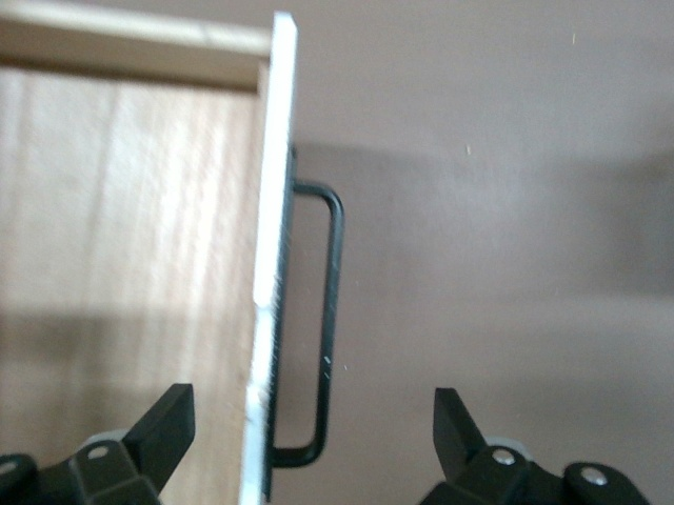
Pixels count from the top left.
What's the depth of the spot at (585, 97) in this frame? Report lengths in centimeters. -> 40.1 cm
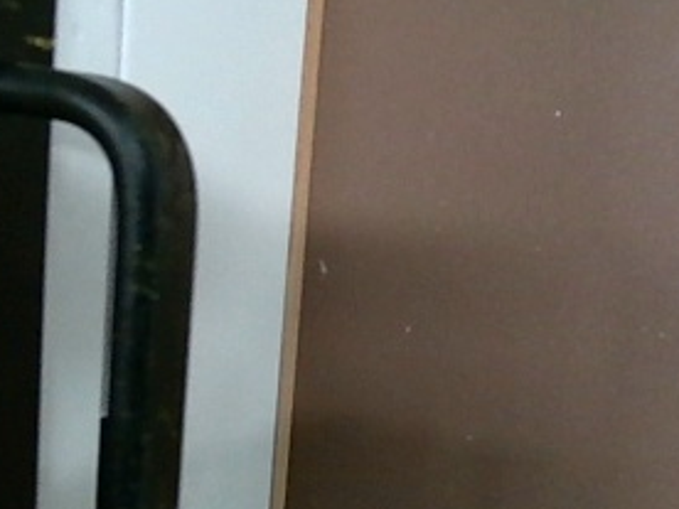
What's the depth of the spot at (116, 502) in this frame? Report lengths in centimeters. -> 13.2 cm
